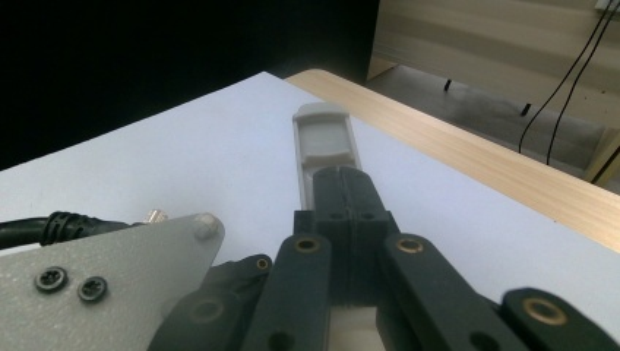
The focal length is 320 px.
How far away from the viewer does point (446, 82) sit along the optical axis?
1.82 metres

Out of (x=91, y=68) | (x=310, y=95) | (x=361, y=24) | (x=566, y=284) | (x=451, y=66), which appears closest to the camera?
(x=566, y=284)

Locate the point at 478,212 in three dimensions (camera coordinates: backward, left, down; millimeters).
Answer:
(-260, -139, 31)

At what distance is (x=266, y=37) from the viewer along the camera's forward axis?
818 mm

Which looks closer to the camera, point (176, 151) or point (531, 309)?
point (531, 309)

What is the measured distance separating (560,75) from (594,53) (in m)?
0.10

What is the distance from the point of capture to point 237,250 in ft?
0.79

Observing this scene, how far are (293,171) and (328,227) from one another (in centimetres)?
22.3

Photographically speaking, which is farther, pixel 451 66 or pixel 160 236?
pixel 451 66

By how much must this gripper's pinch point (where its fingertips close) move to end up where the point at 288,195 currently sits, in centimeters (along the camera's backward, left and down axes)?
(-17.0, 2.7, 1.1)

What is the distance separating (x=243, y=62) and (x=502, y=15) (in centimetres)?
92.9

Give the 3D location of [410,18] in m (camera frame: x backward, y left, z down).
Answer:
(-1.322, -0.421, -0.656)

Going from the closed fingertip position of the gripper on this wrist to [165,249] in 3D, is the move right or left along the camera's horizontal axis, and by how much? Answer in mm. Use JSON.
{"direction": "left", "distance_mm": 38}

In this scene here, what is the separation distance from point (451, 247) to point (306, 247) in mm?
200

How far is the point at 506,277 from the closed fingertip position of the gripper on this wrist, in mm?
176

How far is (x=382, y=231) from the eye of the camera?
0.08m

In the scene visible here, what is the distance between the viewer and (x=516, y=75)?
116.1cm

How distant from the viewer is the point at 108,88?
1.952 feet

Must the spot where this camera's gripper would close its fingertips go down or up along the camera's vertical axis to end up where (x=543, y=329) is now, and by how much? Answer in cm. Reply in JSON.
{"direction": "down", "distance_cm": 1.7}

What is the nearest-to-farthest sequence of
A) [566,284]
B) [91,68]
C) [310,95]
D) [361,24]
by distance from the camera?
[566,284] < [310,95] < [91,68] < [361,24]

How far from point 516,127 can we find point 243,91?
4.902 ft

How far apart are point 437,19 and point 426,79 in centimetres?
64.7

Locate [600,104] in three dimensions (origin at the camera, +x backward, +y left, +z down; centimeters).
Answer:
(-105.5, -97.1, -23.6)

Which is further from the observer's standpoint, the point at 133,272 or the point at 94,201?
the point at 94,201

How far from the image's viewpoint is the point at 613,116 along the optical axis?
1050mm

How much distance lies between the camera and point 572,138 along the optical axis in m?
1.40

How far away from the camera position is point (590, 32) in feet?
3.18
